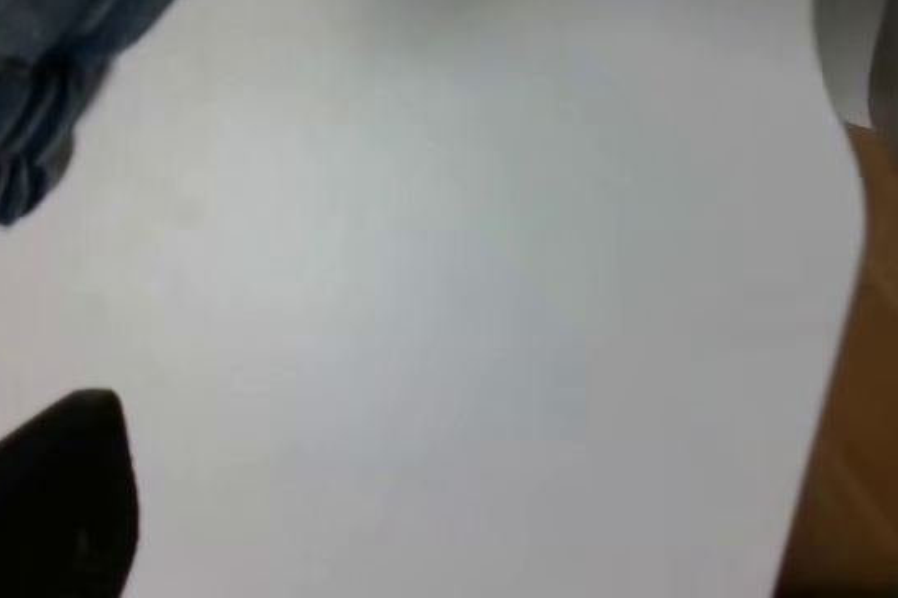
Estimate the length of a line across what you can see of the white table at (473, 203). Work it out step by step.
Actual size ~ 18.8 cm
Opposite edges: (43, 203), (862, 203)
Apparent size = 862 - 43 = 819 px
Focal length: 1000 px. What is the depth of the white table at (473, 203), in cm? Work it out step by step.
Distance from the camera = focal length * actual size / apparent size = 1000 * 18.8 / 819 = 23.0 cm
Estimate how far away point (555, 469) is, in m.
0.255
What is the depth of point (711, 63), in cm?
21.8
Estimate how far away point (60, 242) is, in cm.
23.8
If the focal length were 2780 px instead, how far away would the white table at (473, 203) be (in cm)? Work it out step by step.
Distance from the camera = focal length * actual size / apparent size = 2780 * 18.8 / 819 = 63.8 cm
